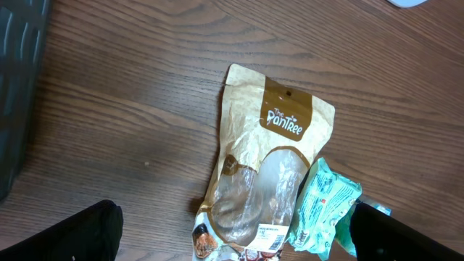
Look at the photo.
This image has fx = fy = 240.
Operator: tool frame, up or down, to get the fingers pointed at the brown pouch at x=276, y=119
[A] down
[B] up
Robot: [A]
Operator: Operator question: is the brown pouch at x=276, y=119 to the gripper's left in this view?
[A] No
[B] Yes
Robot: [A]
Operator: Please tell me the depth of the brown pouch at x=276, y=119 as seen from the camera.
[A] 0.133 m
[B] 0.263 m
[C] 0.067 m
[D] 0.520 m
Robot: [B]
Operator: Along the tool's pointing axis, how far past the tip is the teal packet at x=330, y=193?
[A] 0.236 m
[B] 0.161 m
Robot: [B]
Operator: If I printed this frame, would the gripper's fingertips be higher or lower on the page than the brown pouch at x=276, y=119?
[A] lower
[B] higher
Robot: [A]
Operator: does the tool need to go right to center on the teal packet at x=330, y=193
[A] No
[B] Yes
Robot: [B]
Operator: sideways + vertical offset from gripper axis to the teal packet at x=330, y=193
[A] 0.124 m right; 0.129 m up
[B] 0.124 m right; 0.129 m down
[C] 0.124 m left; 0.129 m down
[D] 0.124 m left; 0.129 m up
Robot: [B]
